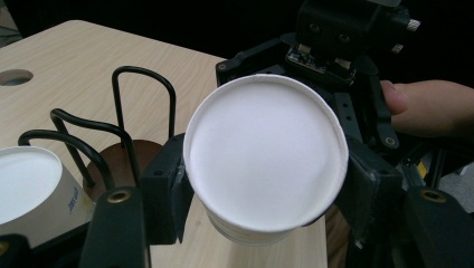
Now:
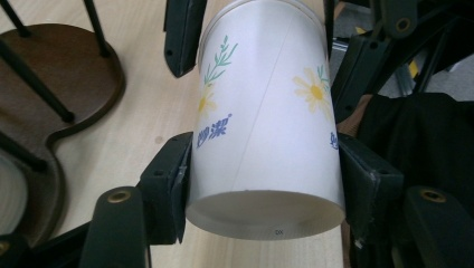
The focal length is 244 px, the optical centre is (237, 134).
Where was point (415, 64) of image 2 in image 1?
[423, 165]
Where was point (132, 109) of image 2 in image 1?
hidden
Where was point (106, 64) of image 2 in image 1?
hidden
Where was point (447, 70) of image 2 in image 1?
[458, 173]
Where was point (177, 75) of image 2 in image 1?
moved
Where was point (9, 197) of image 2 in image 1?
hidden
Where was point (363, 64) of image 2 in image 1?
moved
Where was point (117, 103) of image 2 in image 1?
hidden
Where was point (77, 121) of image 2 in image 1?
hidden
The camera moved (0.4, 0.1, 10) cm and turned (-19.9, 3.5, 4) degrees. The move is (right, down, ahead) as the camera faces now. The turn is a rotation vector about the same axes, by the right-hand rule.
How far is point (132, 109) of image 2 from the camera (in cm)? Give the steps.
In image 1: hidden, so can't triangulate
Depth ~ 19.8 cm
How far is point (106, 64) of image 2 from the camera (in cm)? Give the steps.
In image 1: hidden, so can't triangulate
Depth ~ 20.0 cm
